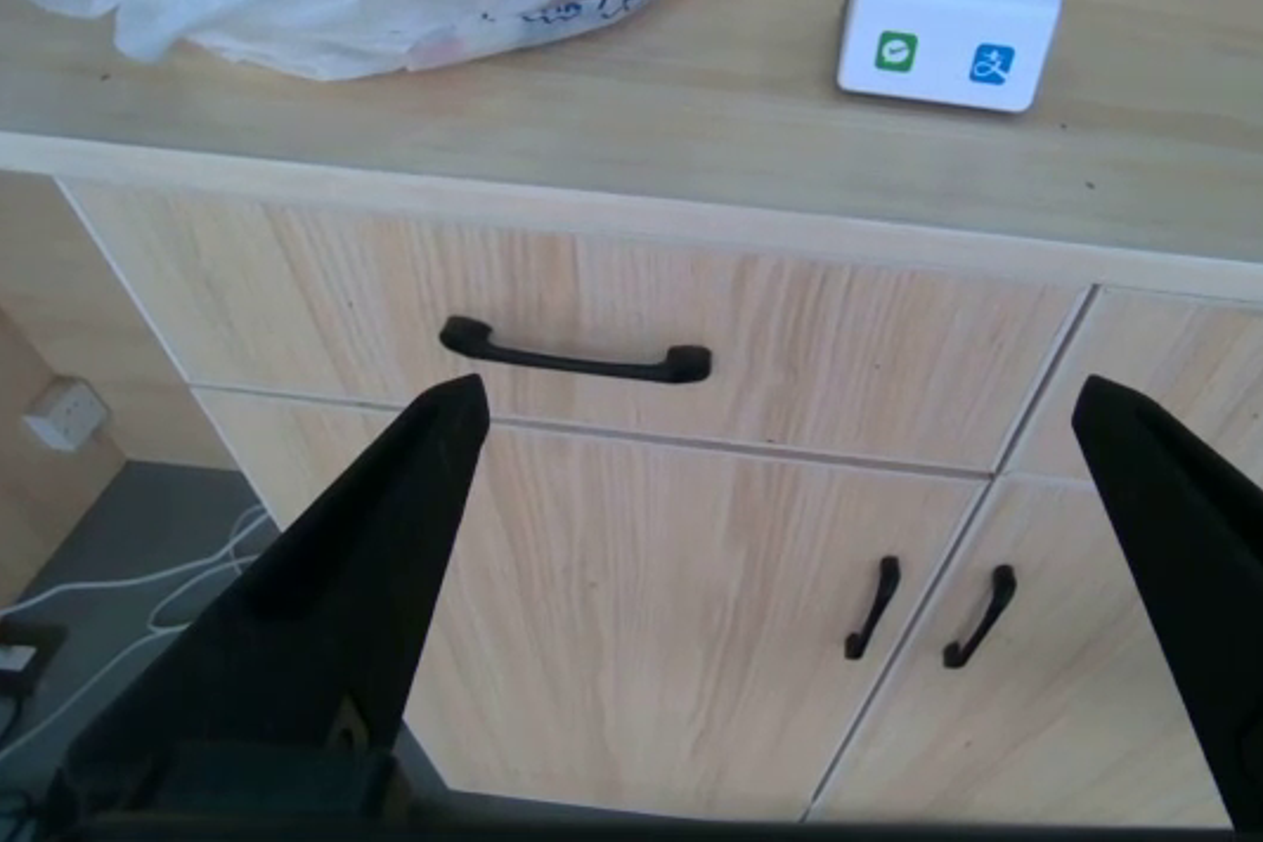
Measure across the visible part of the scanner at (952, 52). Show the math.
Real size ≈ 9.4 cm
Opposite edges: (840, 52), (1048, 52)
Size in pixels = 1048 - 840 = 208 px
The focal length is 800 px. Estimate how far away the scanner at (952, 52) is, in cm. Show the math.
Depth = focal length × real size / size in pixels = 800 × 9.4 / 208 = 36.2 cm
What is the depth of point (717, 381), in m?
0.387
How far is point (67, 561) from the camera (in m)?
1.251
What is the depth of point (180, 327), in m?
0.397
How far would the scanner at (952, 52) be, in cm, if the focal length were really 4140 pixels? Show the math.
Depth = focal length × real size / size in pixels = 4140 × 9.4 / 208 = 187.1 cm
